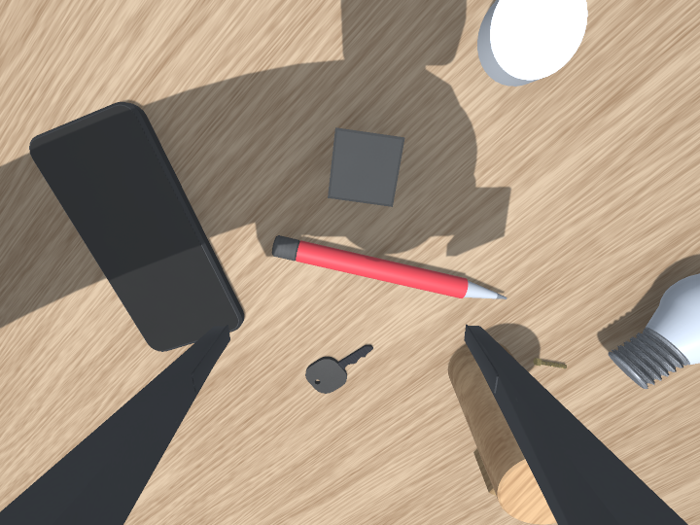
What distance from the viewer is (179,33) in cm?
16.5

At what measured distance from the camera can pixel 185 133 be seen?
0.593 ft

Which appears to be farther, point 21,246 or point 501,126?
point 21,246

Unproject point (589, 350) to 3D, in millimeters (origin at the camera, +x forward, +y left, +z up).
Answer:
(221, -161, -59)

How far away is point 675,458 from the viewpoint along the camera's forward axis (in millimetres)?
250

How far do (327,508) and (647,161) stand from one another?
334 millimetres

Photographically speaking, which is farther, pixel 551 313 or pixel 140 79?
pixel 551 313

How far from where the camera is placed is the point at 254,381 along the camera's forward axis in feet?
0.77

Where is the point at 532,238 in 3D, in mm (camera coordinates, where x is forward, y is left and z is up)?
(196, -109, 14)

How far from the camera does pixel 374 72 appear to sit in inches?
6.65

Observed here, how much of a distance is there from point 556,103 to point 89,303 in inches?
11.98

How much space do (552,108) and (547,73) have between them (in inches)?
1.01

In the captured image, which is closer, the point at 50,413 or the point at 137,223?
the point at 137,223

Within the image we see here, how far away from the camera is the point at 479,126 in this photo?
0.18m

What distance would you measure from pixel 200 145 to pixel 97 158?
5.5 cm

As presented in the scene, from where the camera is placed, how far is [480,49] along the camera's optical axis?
6.33 inches

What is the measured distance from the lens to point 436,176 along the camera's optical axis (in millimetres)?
185
